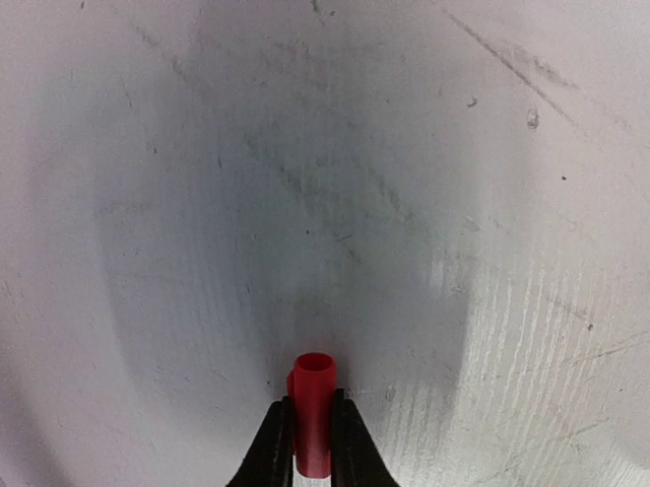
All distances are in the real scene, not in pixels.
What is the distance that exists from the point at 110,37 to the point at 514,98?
11.9 cm

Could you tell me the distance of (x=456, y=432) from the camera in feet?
0.30

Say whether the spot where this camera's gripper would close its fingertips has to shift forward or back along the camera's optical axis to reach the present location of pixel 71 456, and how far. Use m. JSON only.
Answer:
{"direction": "forward", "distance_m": 0.034}

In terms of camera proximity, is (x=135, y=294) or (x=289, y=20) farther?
(x=135, y=294)

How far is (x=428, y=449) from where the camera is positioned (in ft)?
0.31

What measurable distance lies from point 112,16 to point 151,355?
0.369ft

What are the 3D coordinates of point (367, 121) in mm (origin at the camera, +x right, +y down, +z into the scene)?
(12, -28, 79)

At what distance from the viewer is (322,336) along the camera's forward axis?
0.09m

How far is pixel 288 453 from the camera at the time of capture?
6.8cm

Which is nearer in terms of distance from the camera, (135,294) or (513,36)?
(513,36)

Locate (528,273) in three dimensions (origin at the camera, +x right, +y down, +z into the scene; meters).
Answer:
(0.056, 0.010, 0.080)

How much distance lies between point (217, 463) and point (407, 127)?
130 mm

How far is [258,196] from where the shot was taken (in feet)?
0.28

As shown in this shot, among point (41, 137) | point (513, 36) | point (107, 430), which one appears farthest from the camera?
point (107, 430)

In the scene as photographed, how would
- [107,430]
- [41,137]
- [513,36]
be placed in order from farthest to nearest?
[107,430]
[41,137]
[513,36]

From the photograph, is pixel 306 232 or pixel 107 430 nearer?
pixel 306 232

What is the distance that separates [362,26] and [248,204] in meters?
0.05

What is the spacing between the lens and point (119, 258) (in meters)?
0.10

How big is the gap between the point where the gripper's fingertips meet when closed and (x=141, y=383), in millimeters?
63

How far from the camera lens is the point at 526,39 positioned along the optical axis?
0.07 metres

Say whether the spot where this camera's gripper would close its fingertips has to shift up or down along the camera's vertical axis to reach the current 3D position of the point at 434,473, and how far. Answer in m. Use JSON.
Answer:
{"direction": "down", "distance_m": 0.031}

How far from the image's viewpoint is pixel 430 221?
81mm

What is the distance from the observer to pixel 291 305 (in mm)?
90

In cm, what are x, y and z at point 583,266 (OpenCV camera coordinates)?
(7.5, 0.8, 7.7)

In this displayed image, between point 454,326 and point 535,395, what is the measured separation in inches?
1.64

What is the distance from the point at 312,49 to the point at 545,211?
0.239ft

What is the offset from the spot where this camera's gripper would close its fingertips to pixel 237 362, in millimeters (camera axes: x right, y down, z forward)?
(-24, -14, 3)
